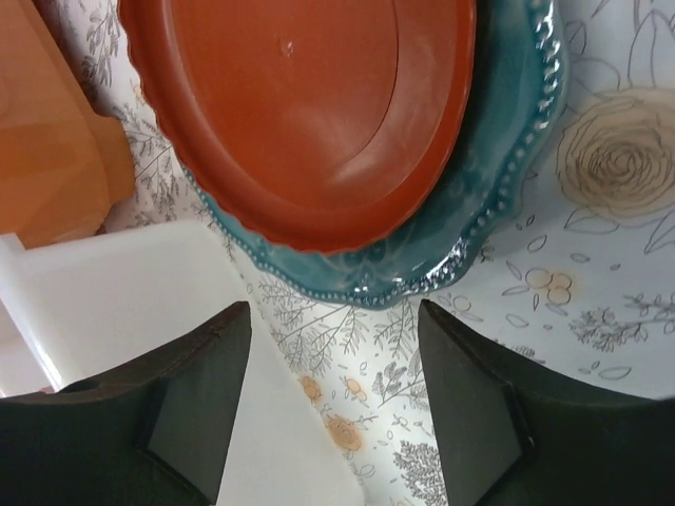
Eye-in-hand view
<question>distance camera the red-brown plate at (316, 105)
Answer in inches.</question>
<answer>Somewhere near 6.8 inches.</answer>
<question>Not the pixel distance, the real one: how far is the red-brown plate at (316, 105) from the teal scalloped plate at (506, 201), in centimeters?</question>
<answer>Looks like 8.9 centimeters.</answer>
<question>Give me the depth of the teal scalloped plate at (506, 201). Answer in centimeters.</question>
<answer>It's about 13.1 centimeters away.</answer>
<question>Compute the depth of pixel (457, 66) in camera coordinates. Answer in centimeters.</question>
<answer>The camera is 12.5 centimeters from pixel (457, 66).</answer>
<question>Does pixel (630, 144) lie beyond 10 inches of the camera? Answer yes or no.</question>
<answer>no</answer>
